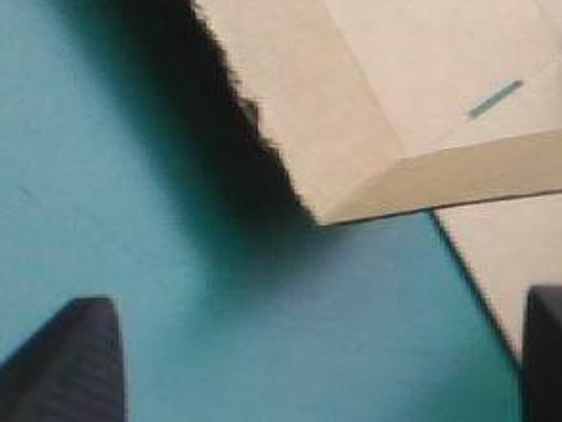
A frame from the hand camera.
From the lens, pixel x=117, y=291 is about 260 millimeters away.
From the lens, pixel x=245, y=151 is about 309 millimeters away.
By my estimate, pixel x=320, y=233 is 318 millimeters from the camera.
From where the picture was taken, pixel x=457, y=44 is about 396 millimeters away.
Of pixel x=197, y=58 and pixel x=90, y=205, the camera is closer to pixel x=90, y=205.
Going straight from pixel x=117, y=291 to pixel x=190, y=283 covers 24 millimeters.
